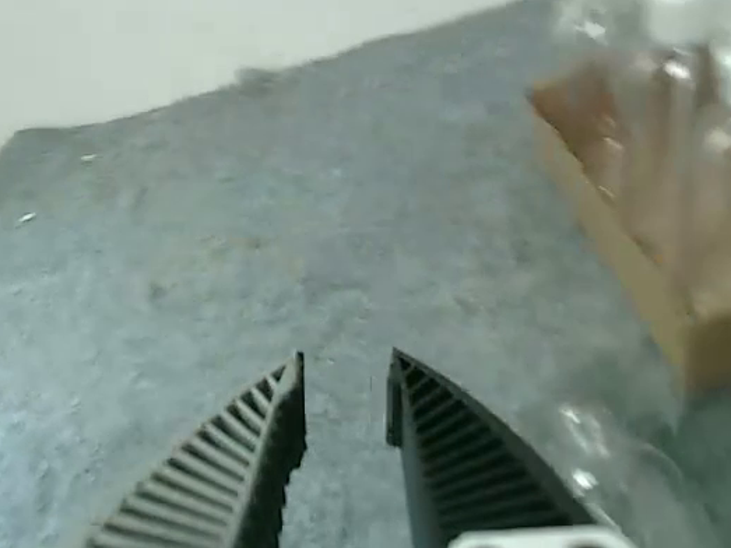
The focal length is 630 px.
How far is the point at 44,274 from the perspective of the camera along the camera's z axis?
1.261ft

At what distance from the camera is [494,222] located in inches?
11.24

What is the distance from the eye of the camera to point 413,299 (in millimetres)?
278

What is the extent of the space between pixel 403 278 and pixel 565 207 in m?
0.08

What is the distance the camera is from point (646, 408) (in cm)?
22.0

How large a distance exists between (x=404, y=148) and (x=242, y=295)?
114mm

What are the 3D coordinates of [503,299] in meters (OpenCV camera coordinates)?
(0.058, 0.011, 0.262)

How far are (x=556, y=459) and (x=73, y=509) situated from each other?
8.24 inches

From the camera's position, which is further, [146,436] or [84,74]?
[84,74]

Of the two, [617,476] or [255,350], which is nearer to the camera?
[617,476]

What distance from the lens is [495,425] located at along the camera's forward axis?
0.10 metres

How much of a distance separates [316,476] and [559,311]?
0.12 m

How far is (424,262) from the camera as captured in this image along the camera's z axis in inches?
11.32

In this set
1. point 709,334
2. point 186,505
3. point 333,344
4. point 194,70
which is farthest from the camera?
point 194,70

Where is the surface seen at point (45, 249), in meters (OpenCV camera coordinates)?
(-0.201, -0.015, 0.398)

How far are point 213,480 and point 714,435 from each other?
7.12 inches

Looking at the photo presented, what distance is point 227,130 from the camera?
0.40m

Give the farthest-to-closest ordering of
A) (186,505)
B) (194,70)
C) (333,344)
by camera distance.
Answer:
(194,70) → (333,344) → (186,505)

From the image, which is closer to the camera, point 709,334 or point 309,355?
point 709,334

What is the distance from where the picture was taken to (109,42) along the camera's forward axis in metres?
0.55

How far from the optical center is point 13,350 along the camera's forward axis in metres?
0.36

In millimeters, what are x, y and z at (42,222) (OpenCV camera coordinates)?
(-211, -33, 414)

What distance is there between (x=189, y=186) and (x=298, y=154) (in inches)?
2.84
